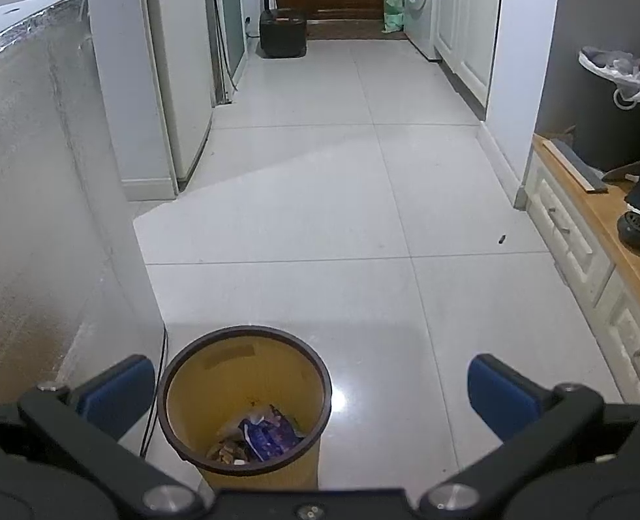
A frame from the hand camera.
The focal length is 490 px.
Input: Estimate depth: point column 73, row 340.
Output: 58.1 centimeters.
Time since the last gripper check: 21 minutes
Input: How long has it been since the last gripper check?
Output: 21 minutes
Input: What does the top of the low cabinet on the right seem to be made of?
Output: Wood, or something wood-look
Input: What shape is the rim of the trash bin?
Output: Round
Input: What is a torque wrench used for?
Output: It is used to tighten a bolt or nut to a set amount of torque.
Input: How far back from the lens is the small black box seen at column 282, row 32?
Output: 240.4 centimeters.
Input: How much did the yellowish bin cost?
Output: The photo doesn't show what the bin cost, so I can't tell.
